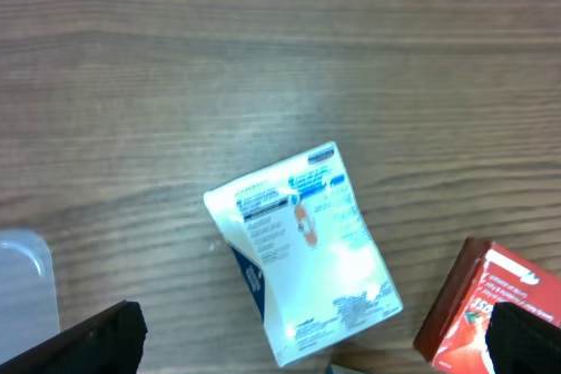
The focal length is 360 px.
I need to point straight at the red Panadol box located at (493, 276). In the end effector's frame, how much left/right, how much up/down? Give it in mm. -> 114 mm to the right; 72 mm down
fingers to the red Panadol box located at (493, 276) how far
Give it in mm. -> around 175 mm
